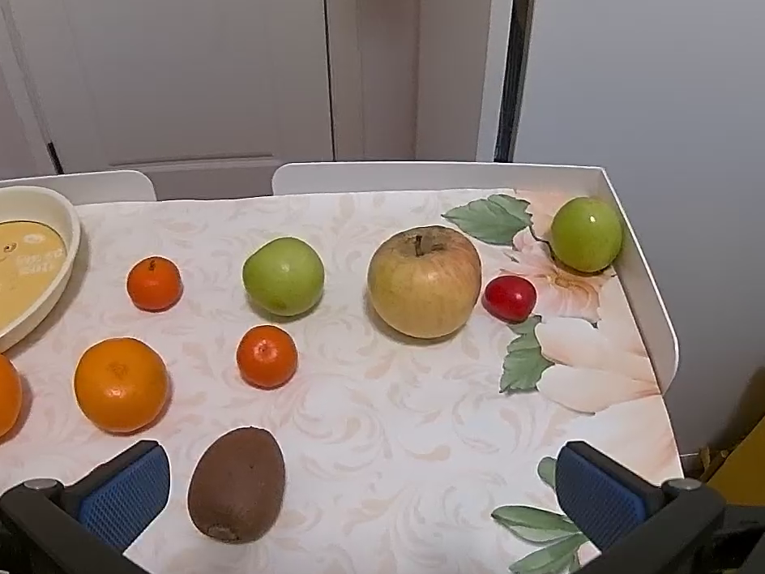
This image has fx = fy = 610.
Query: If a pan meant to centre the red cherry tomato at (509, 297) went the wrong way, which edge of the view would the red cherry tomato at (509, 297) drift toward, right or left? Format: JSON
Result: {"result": "right"}
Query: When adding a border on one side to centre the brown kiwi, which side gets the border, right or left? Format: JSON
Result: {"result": "left"}
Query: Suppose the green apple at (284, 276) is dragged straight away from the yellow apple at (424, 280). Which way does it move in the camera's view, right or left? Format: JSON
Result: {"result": "left"}
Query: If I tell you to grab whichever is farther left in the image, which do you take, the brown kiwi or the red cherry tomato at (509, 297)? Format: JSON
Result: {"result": "the brown kiwi"}
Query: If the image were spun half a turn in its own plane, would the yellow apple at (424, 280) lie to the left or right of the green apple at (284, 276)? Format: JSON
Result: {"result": "left"}
